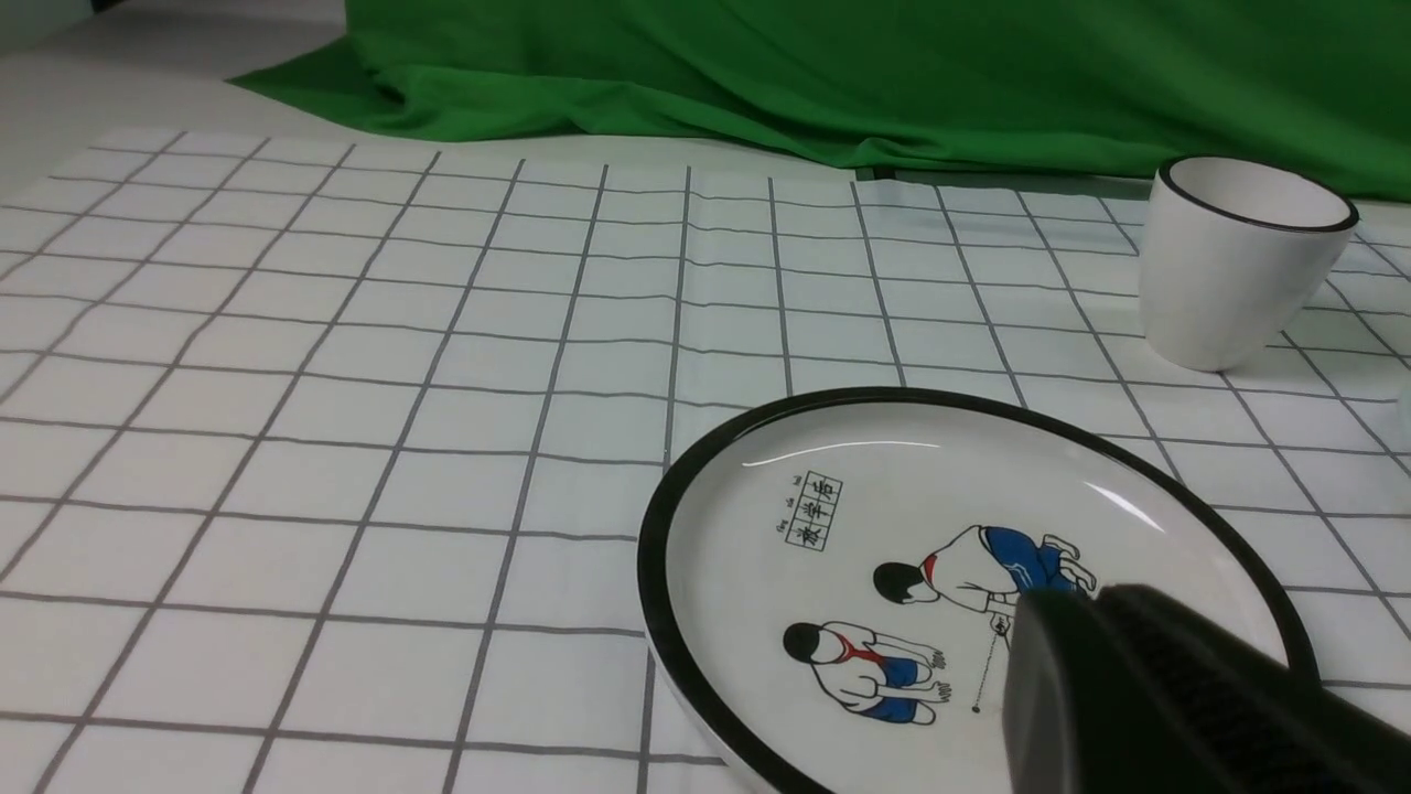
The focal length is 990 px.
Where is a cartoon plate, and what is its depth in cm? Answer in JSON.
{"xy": [750, 618], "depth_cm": 28.6}
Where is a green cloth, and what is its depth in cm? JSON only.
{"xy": [661, 77], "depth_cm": 60.7}
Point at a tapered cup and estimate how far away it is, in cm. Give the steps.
Pixel: (1224, 277)
Edge pixels: (1221, 370), (1263, 164)
Apparent size = √((1263 − 1221)² + (370 − 164)²) = 210 px
Real size ≈ 9.1 cm
Depth = focal length × real size ÷ apparent size = 990 × 9.1 ÷ 210 = 42.9 cm
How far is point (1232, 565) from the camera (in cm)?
30.0
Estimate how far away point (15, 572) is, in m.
0.29
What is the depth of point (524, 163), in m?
0.56
